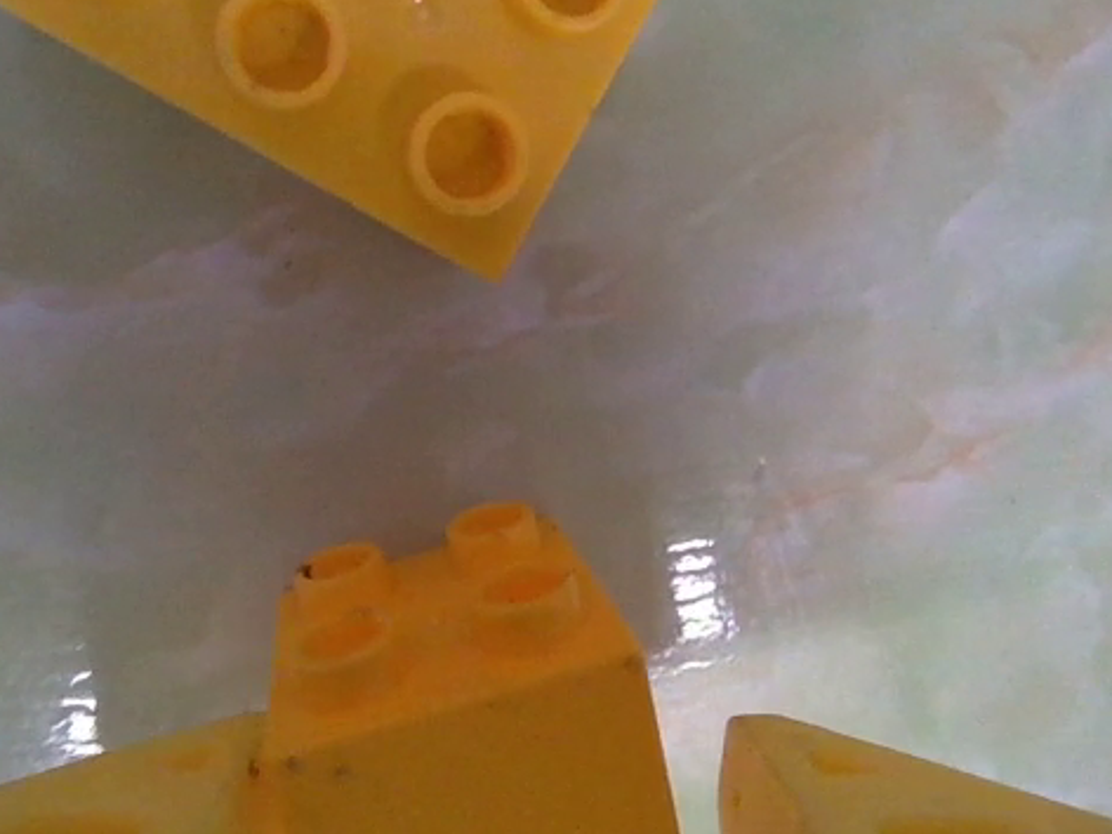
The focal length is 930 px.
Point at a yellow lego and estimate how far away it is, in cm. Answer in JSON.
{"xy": [451, 792], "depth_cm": 7.5}
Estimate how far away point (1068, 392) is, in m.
0.114
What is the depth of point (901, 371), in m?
0.109
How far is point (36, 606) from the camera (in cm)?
9.7
